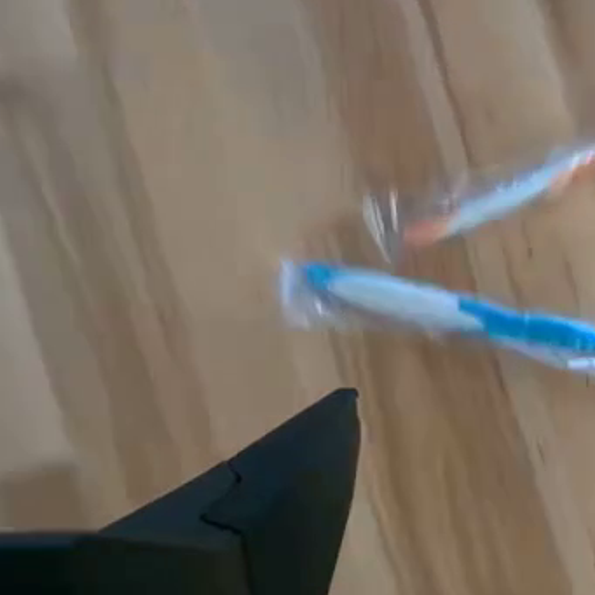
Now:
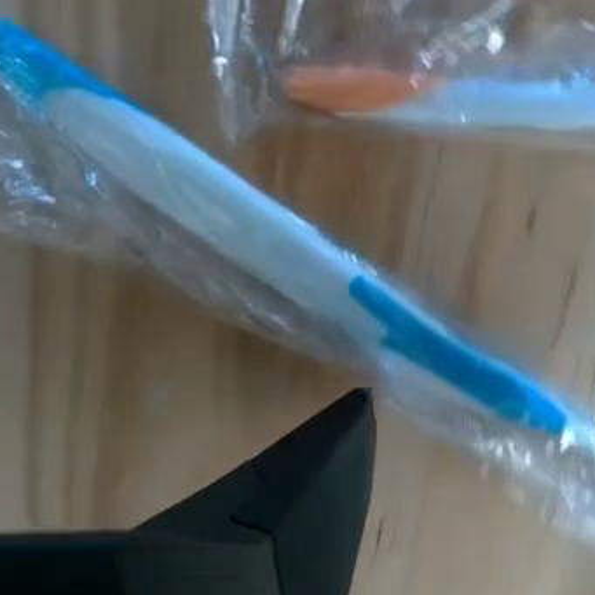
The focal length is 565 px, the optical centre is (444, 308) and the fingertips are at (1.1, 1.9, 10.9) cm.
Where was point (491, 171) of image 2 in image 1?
[500, 238]
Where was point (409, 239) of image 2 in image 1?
[477, 280]
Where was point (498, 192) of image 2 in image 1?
[506, 244]
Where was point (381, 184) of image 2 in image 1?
[454, 261]
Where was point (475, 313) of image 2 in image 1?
[525, 300]
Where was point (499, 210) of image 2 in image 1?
[512, 254]
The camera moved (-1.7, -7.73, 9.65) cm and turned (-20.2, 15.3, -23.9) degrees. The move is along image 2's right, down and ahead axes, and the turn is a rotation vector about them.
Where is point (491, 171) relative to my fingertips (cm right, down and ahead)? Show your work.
Same point in image 1: (500, 238)
Lens distortion: small
With the camera's turn undone = (500, 238) rotated by (20.2, -15.3, 23.9) degrees = (420, 22)
Shift in y = 22 - 171 = -149 px
Pixels from centre = 22 - 308 = -286 px
Depth = (focal length · move down - pixels from centre · move ahead) / shift = (565 · (-7.73) - (-286) · 9.65) / (-149) = (-4367.45 - (-2759.9)) / (-149) = -1607.55 / (-149) = 10.8 cm
Right of the camera = (x - centre x) · depth / focal length = (491 - 444) · 10.8 / 565 = 0.9 cm
Down from the camera = (y - centre y) · depth / focal length = (171 - 308) · 10.8 / 565 = -2.6 cm
Offset = (right, down, depth) - fingertips = (0.9, -2.6, 10.8) - (1.1, 1.9, 10.9) = (-0.2, -4.5, -0.1) cm
Is that point where the fingertips would close? no
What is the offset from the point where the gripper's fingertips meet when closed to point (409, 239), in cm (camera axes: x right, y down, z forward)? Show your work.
Same point in image 1: (477, 280)
Lens distortion: small
With the camera's turn undone = (477, 280) rotated by (20.2, -15.3, 23.9) degrees = (378, 55)
Shift in y = 55 - 239 = -184 px
Pixels from centre = 55 - 308 = -253 px
Depth = (focal length · move down - pixels from centre · move ahead) / shift = (565 · (-7.73) - (-253) · 9.65) / (-184) = (-4367.45 - (-2441.45)) / (-184) = -1926 / (-184) = 10.5 cm
Right of the camera = (x - centre x) · depth / focal length = (409 - 444) · 10.5 / 565 = -0.7 cm
Down from the camera = (y - centre y) · depth / focal length = (239 - 308) · 10.5 / 565 = -1.3 cm
Offset = (right, down, depth) - fingertips = (-0.7, -1.3, 10.5) - (1.1, 1.9, 10.9) = (-1.8, -3.2, -0.4) cm
Is that point where the fingertips would close? no
